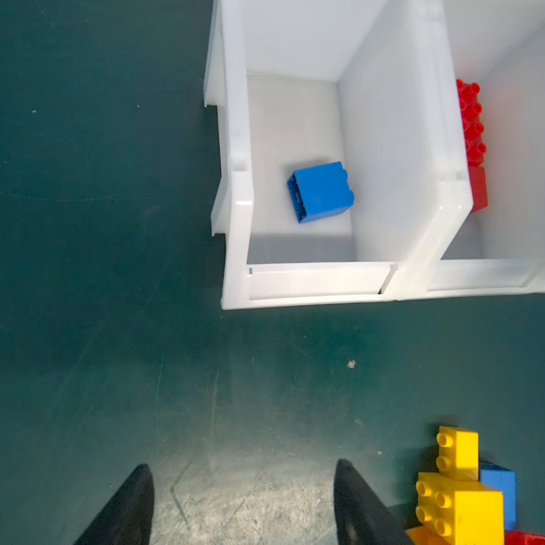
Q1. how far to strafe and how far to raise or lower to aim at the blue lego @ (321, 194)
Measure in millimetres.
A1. right by 58, then up by 48

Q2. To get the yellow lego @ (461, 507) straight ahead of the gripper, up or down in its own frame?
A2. down

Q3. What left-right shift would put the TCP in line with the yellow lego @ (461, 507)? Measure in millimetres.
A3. right by 142

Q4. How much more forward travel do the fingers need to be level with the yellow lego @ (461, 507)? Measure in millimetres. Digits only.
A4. 53

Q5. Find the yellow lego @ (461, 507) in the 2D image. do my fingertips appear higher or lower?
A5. higher

